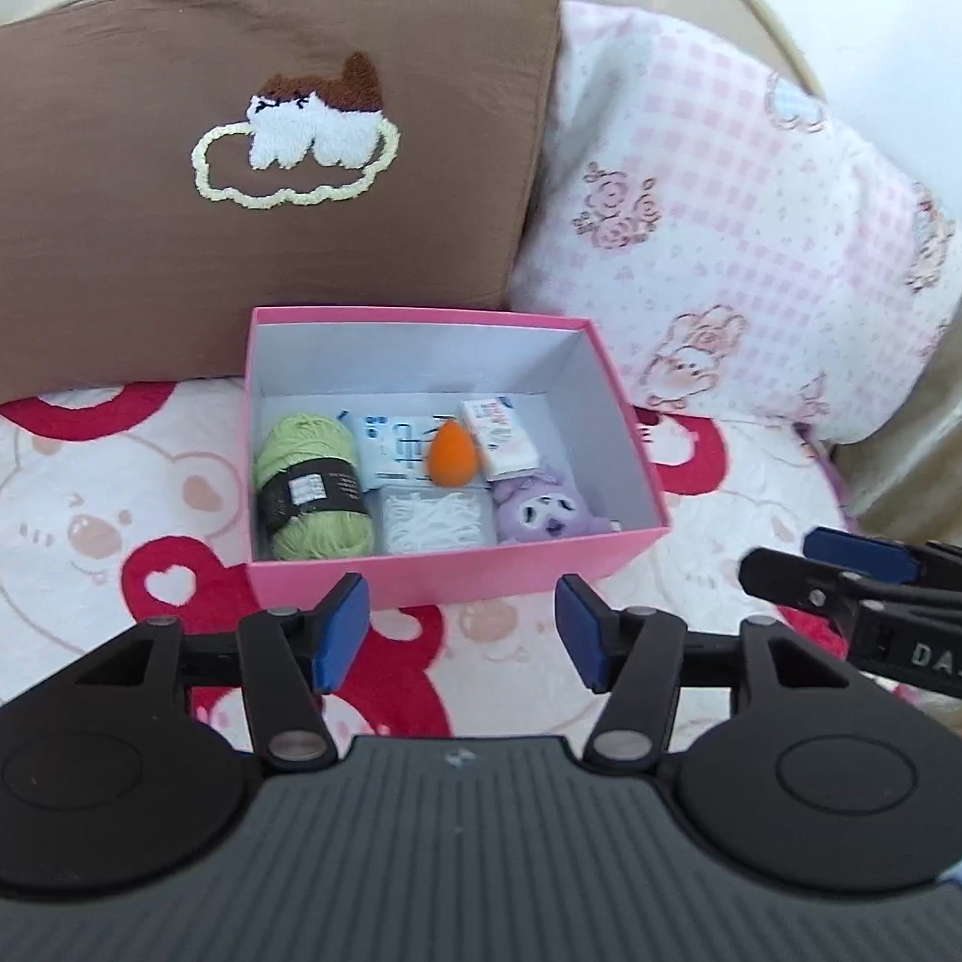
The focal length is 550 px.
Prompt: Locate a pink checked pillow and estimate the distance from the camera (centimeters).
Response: (733, 243), 45.0 centimeters

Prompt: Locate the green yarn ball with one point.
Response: (311, 491)

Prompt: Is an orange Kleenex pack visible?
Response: No.

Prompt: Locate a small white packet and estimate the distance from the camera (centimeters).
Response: (500, 436), 45.6 centimeters

